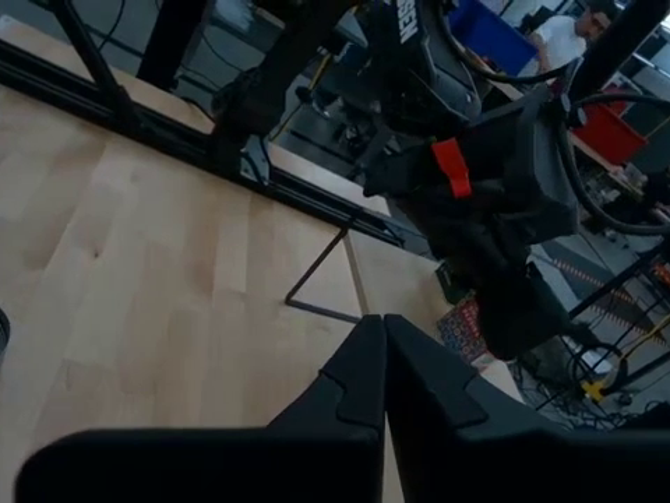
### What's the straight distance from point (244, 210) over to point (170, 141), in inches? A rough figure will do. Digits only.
6

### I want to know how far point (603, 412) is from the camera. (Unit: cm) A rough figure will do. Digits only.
234

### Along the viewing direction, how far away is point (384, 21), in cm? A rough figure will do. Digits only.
38

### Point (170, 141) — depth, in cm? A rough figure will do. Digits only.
69

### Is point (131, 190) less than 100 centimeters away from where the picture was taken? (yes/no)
Yes.

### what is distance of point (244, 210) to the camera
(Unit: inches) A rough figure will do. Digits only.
28

